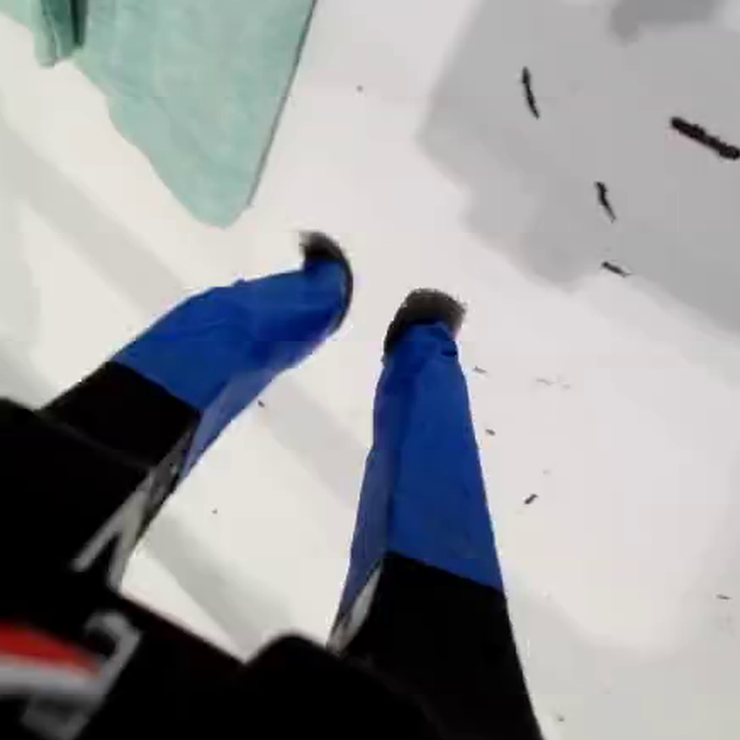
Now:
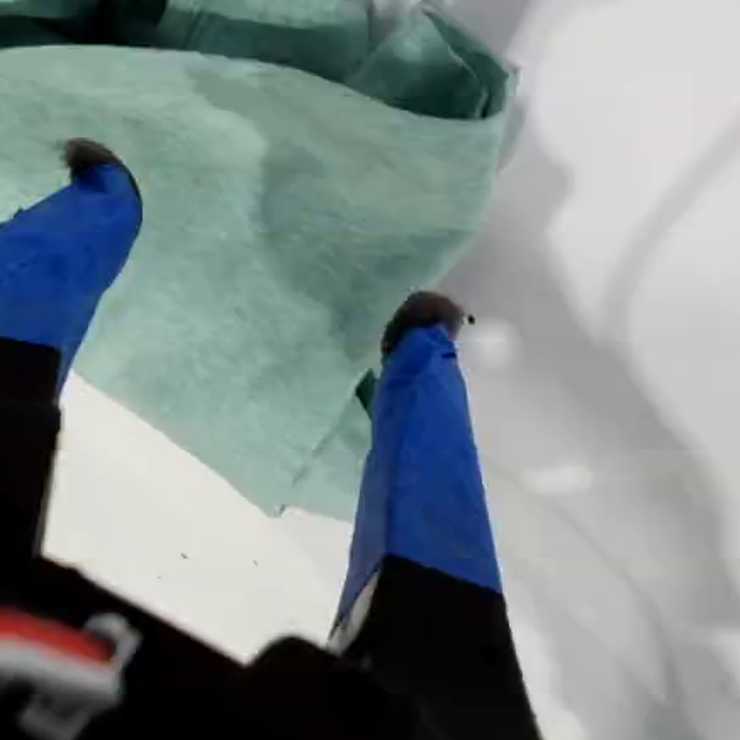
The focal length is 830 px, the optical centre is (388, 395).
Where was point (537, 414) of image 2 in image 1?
out of view
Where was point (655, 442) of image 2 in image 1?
out of view
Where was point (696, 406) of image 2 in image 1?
out of view
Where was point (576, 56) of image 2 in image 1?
out of view
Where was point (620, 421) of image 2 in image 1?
out of view
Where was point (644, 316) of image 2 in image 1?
out of view
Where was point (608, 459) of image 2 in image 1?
out of view
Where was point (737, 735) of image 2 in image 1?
out of view
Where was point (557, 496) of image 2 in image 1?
out of view
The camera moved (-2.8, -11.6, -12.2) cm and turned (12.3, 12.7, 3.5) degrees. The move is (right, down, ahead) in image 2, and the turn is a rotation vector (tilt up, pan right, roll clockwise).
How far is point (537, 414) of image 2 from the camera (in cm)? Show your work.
In image 1: out of view, so can't triangulate
Estimated depth: about 23.5 cm
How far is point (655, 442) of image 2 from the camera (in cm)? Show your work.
In image 1: out of view, so can't triangulate
Estimated depth: about 22.4 cm
